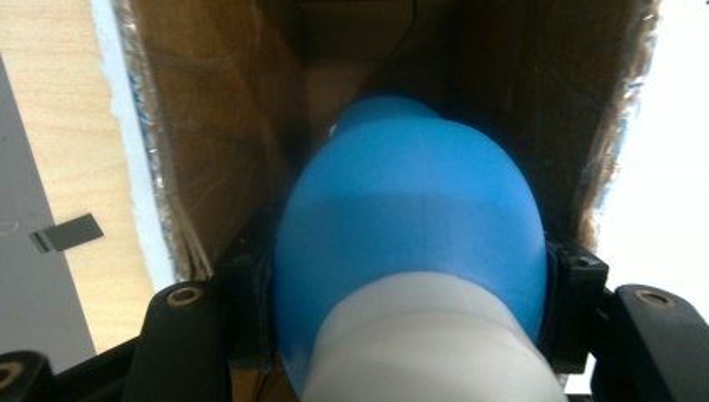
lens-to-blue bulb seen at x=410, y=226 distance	2.7 in
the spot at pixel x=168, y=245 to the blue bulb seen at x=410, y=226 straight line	2.4 in
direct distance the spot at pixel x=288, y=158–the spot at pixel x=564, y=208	5.3 in
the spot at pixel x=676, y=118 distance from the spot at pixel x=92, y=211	16.6 in
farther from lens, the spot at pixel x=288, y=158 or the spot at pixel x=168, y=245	The spot at pixel x=288, y=158
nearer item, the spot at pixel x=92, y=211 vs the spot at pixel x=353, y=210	The spot at pixel x=353, y=210
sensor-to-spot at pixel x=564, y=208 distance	2.9 in
